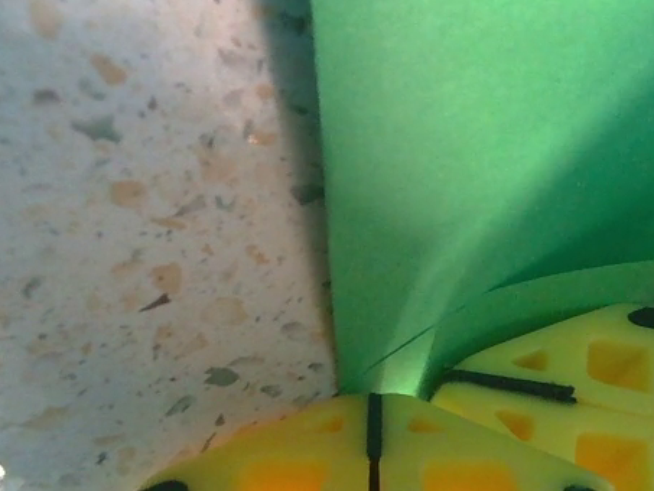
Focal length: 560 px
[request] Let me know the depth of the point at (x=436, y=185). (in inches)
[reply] Its depth is about 3.0 in.
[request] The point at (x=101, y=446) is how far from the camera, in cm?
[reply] It's roughly 6.9 cm from the lens.
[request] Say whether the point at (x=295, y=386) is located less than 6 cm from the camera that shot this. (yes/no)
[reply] No.
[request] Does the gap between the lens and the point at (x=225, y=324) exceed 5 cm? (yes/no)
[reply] Yes.
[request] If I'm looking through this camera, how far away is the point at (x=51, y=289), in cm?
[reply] Somewhere near 5.5 cm.
